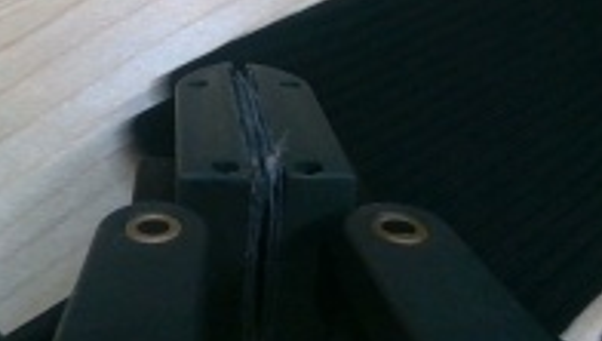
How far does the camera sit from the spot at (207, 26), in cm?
14.0 centimetres, roughly.
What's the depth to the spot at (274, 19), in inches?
I'd estimate 5.7 inches.
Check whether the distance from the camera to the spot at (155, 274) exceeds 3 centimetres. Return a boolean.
True
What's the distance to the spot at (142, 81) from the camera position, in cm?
12.9 centimetres from the camera.
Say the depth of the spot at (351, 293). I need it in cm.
About 7.5 centimetres.
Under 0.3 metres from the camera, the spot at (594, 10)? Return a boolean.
True
